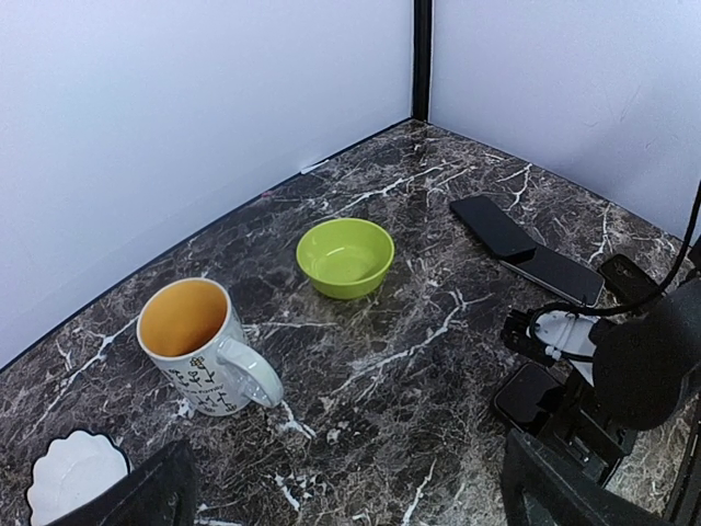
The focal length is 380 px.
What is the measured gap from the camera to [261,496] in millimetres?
289

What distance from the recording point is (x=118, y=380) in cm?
37.8

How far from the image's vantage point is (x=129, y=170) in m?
0.458

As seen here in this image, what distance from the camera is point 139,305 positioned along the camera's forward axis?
1.516ft

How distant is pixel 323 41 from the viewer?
582 mm

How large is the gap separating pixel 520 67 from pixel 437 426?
2.218ft

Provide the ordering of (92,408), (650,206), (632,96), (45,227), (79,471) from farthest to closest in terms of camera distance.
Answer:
(650,206) > (632,96) > (45,227) > (92,408) > (79,471)

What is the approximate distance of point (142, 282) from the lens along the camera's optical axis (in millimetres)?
493

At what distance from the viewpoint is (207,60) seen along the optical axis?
18.17 inches

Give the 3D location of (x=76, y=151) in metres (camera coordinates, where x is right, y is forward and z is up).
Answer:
(-0.344, 0.388, 0.147)

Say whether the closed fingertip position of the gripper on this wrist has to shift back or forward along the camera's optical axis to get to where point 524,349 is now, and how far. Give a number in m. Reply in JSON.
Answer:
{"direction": "forward", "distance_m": 0.177}

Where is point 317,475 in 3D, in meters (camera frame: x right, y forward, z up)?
(-0.022, 0.304, -0.189)

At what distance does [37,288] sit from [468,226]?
0.633 metres

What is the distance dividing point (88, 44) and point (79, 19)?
3.6cm

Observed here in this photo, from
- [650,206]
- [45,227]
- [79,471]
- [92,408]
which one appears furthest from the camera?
[650,206]

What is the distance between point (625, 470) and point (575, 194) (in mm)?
480

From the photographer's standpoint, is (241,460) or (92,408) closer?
(241,460)

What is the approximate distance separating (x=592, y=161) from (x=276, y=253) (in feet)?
2.048

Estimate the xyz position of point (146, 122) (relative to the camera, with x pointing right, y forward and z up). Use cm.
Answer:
(-26.8, 44.3, 19.6)

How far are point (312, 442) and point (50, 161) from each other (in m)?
0.456

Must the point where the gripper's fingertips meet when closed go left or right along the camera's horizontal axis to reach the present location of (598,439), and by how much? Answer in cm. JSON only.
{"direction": "right", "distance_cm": 18.4}

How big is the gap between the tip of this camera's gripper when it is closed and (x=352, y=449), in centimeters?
25.5

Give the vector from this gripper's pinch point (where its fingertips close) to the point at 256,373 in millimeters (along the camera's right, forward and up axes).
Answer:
(-68, 185, -29)

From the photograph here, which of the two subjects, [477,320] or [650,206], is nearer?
[477,320]

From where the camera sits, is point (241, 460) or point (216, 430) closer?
point (241, 460)

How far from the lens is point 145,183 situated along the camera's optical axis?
485 millimetres

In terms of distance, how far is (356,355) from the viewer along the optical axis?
393 millimetres
